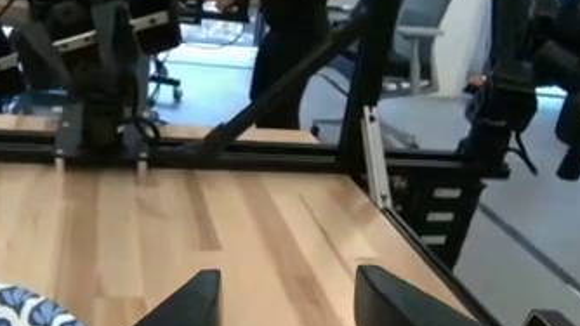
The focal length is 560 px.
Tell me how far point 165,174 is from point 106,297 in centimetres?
29.1

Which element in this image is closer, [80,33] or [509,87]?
[80,33]

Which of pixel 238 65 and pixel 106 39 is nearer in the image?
pixel 106 39

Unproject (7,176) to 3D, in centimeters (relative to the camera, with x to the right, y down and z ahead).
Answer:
(-35.4, 1.6, 67.3)

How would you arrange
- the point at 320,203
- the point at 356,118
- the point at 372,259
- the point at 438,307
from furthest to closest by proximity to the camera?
the point at 356,118 → the point at 320,203 → the point at 372,259 → the point at 438,307

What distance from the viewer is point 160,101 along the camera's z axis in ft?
11.584

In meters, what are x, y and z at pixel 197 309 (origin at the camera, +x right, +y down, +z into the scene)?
(-0.014, 0.022, 0.083)

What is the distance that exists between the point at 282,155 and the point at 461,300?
1.181 ft

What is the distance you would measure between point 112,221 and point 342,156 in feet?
1.241

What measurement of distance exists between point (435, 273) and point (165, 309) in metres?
0.587

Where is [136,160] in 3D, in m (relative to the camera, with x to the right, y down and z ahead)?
(-0.210, -0.003, 0.750)

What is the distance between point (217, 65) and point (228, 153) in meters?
3.893

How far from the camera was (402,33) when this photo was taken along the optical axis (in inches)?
129.98

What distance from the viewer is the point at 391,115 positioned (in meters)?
3.812

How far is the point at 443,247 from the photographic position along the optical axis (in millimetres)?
959

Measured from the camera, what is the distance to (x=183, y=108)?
345.7 centimetres

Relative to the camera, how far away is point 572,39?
77.8 cm

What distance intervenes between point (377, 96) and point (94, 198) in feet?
1.364

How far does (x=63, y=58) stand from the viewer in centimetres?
47.5

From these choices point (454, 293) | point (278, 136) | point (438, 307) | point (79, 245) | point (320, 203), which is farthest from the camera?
point (278, 136)

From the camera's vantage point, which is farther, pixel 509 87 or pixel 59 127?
pixel 509 87

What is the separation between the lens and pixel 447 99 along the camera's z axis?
395.0cm

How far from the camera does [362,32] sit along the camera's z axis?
784mm
